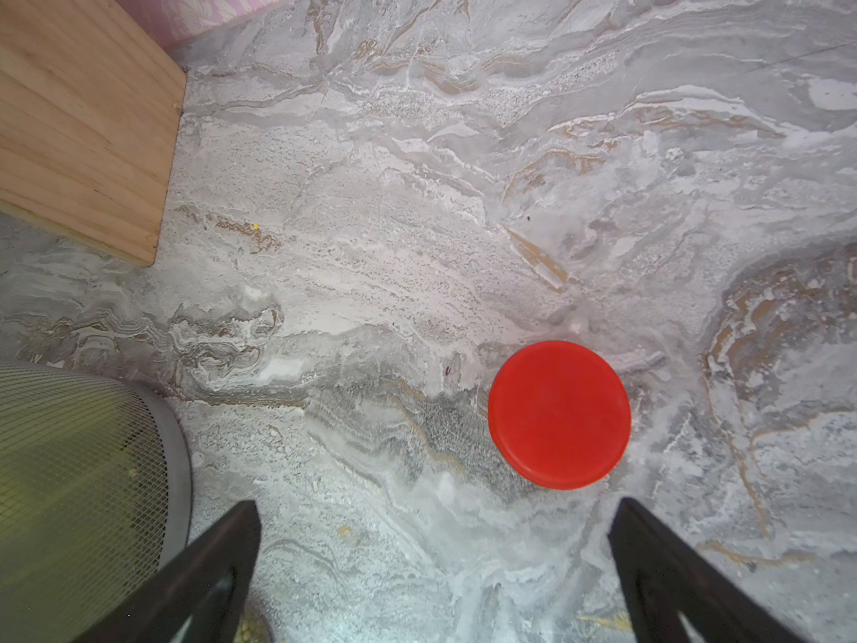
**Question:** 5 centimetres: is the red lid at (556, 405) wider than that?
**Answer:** Yes.

